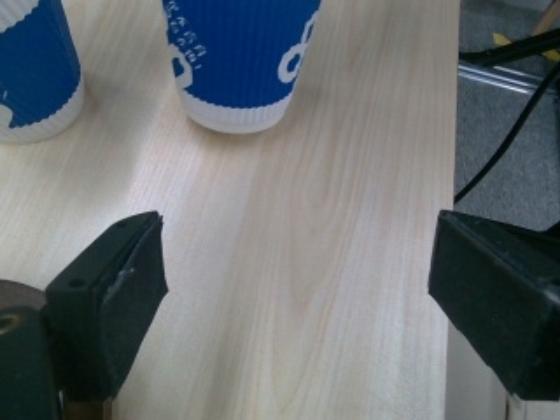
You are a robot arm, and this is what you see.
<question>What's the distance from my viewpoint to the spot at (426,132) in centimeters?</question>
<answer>22.8 centimeters.</answer>
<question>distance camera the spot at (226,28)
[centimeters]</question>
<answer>13.4 centimeters.</answer>
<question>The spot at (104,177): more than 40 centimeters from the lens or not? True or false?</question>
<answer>False.</answer>
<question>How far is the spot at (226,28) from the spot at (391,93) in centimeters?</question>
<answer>13.3 centimeters.</answer>
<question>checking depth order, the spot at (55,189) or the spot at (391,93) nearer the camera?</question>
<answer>The spot at (55,189).</answer>
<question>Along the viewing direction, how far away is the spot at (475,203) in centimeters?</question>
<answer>99.4 centimeters.</answer>
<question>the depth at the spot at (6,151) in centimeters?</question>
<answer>18.1 centimeters.</answer>
